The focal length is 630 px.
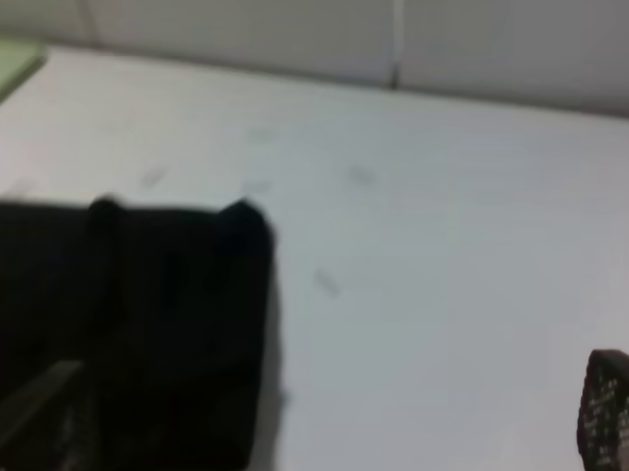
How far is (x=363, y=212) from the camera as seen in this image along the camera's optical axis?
0.441m

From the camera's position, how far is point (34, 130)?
1.719ft

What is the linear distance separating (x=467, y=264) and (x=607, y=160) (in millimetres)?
155

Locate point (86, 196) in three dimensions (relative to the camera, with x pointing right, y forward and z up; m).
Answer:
(-0.165, 0.462, 0.028)

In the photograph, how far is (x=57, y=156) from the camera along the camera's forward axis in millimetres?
498

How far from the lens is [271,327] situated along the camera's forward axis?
1.211 ft

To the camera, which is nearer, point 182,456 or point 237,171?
point 182,456

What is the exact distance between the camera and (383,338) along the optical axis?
363 millimetres

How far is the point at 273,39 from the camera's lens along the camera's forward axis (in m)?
0.566

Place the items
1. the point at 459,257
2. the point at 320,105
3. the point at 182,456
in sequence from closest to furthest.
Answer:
1. the point at 182,456
2. the point at 459,257
3. the point at 320,105

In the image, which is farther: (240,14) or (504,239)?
(240,14)

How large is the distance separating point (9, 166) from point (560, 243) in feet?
1.326

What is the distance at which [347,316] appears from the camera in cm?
37.5

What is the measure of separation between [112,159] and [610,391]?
1.470 feet

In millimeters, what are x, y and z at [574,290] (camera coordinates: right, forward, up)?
(157, 385, -33)

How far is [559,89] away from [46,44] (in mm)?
482

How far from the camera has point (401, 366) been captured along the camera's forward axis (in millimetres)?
349

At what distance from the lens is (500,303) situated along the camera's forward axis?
379mm

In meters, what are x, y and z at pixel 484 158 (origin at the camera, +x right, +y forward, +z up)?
(0.128, 0.479, 0.058)

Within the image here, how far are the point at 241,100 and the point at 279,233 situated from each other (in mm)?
170

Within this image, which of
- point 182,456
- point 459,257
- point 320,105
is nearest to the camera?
point 182,456

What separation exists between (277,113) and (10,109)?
0.751 ft

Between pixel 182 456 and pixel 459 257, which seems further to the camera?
pixel 459 257
